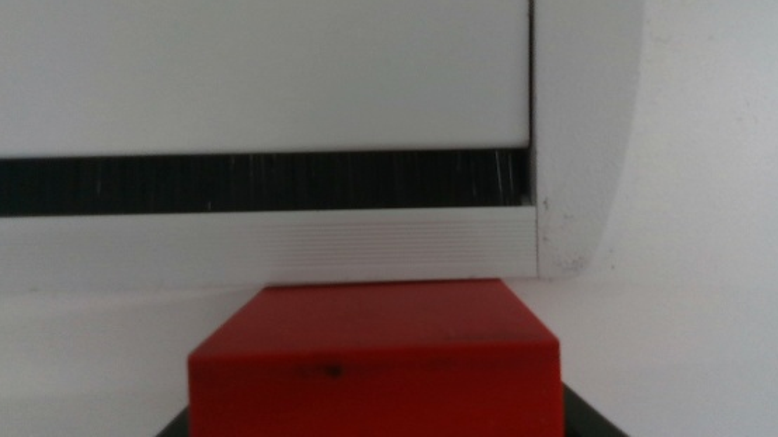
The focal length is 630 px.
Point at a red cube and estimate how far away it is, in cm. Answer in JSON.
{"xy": [378, 359], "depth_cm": 10.0}
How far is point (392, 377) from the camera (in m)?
0.10
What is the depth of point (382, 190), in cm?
15.6
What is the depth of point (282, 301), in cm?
14.2
